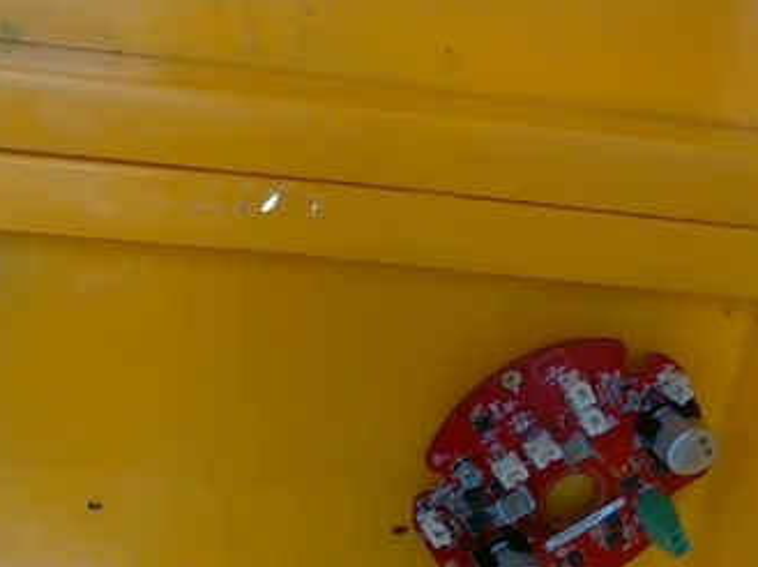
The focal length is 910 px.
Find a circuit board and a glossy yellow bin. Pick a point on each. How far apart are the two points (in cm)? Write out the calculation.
Circuit board: at (565, 459), depth: about 26.9 cm
Glossy yellow bin: at (127, 187), depth: about 18.0 cm
Offset across the image: about 12.9 cm
Depth offset = 26.9 - 18.0 = 8.9 cm
Straight-line distance = sqrt(offset across the image^2 + depth offset^2) = sqrt(12.9^2 + 8.9^2) = 15.7 cm
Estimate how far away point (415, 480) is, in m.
0.280
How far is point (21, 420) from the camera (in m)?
0.263
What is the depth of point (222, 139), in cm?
17.9
